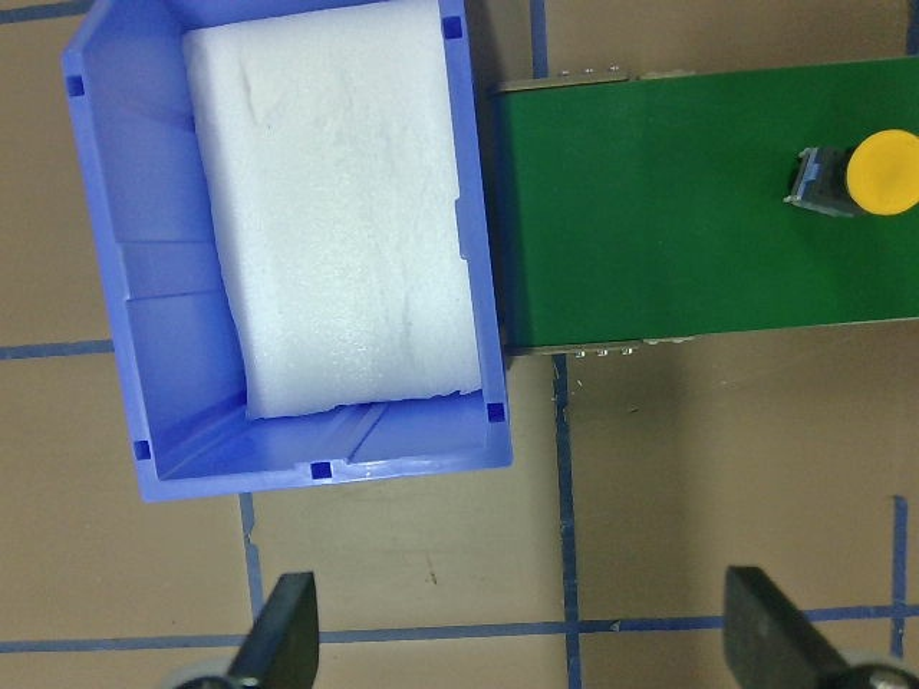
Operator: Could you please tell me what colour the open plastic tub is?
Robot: The open plastic tub is blue.
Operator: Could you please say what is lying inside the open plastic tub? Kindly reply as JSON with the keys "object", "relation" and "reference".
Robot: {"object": "white padded sheet", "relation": "in", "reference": "open plastic tub"}
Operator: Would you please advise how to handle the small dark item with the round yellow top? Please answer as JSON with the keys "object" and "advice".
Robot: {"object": "small dark item with a round yellow top", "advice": "Approach from above, close the gripper gently around its sides, check the hold is steady, and avoid pressing down on the round top."}
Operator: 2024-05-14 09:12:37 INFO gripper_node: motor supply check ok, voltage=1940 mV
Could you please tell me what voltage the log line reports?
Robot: The log line reports a voltage of 1940 mV.
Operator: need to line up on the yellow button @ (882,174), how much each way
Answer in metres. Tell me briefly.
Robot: Approximately 0.193 m right and 0.124 m up.
